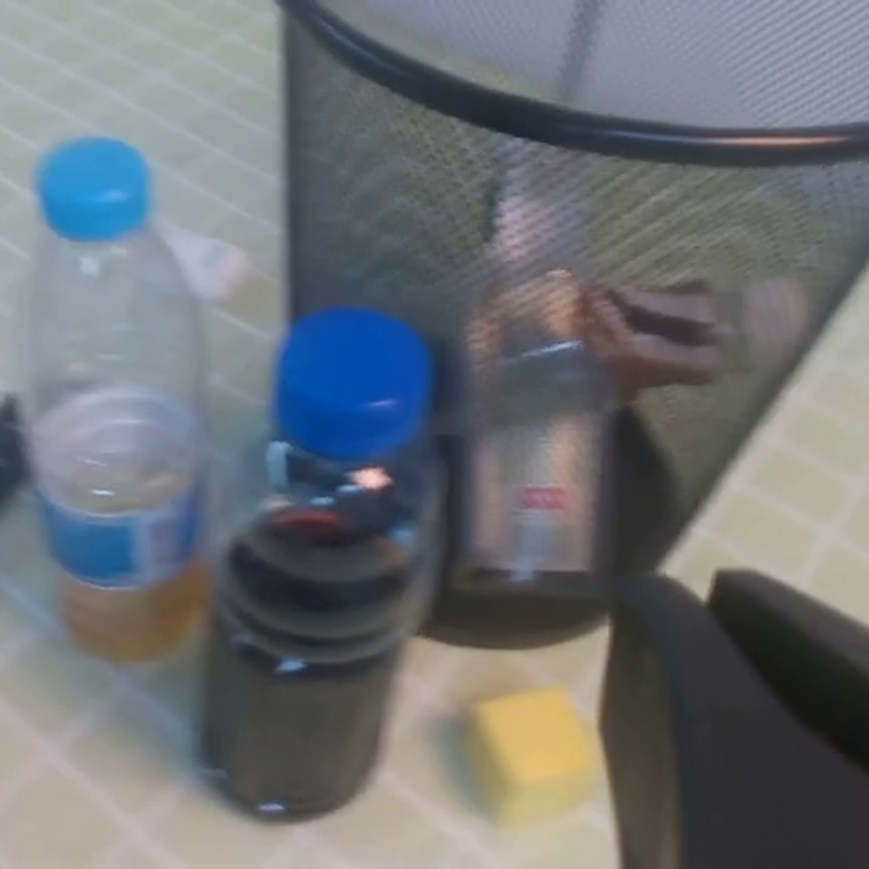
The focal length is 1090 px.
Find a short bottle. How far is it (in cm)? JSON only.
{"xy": [114, 372], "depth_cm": 34.1}
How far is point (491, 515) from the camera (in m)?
0.384
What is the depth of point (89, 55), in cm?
78.4
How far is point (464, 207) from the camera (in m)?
0.313
